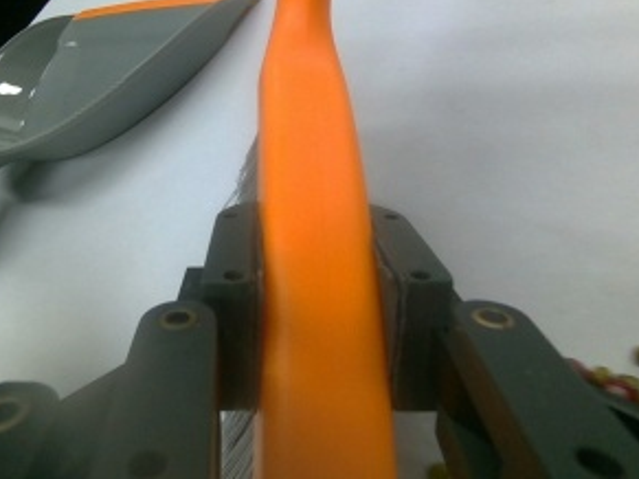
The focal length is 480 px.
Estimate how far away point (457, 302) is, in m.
0.074
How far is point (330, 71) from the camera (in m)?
0.100
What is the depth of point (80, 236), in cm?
21.8
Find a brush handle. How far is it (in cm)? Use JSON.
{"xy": [310, 93], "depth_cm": 9.7}
